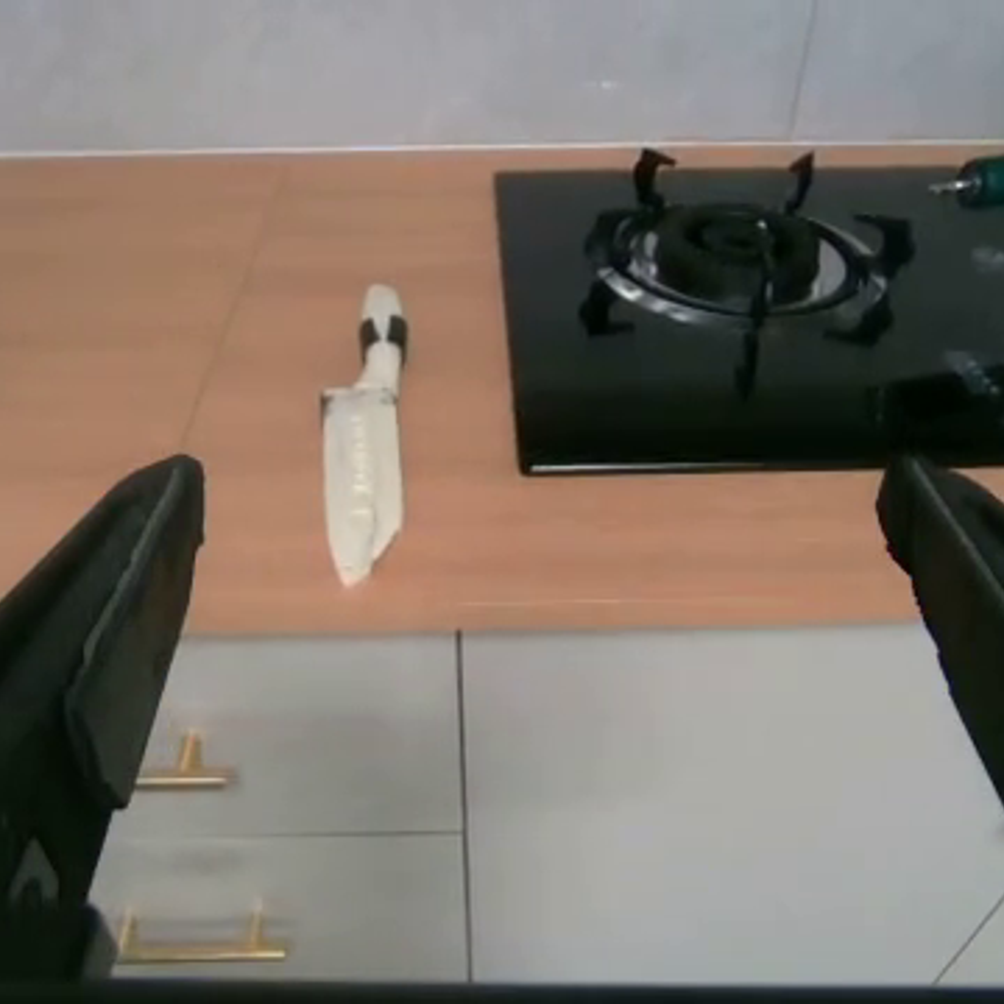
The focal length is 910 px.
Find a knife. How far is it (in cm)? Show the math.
Pixel: (363, 486)
Edges: (324, 434), (396, 435)
Apparent span = √((396 - 324)² + (435 - 434)²) = 72 px
Actual span ≈ 3.6 cm
Distance = focal length × actual span / apparent span = 910 × 3.6 / 72 = 45.5 cm
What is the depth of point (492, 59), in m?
0.78
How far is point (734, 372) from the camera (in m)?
0.52
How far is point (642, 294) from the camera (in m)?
0.57
